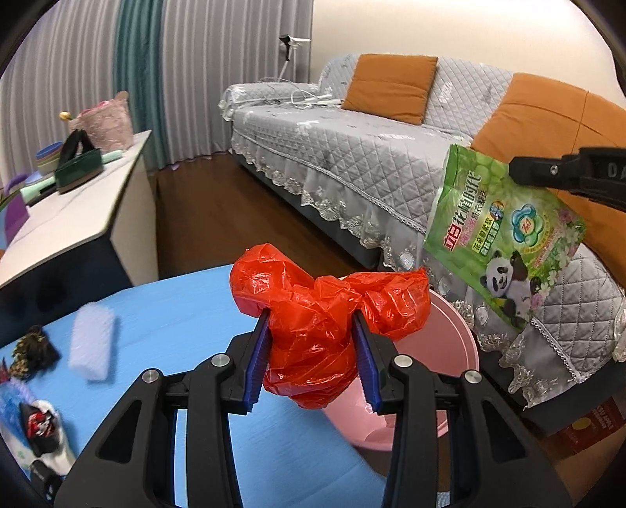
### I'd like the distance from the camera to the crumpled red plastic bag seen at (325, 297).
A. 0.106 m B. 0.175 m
A. 0.106 m

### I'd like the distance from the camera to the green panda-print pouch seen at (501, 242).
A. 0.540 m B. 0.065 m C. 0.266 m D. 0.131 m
D. 0.131 m

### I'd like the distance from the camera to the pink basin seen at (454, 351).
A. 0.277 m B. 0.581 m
A. 0.277 m

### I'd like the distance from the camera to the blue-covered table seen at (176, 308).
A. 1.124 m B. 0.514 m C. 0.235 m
C. 0.235 m

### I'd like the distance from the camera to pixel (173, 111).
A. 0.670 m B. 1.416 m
B. 1.416 m

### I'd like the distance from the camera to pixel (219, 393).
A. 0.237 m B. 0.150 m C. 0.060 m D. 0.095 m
C. 0.060 m

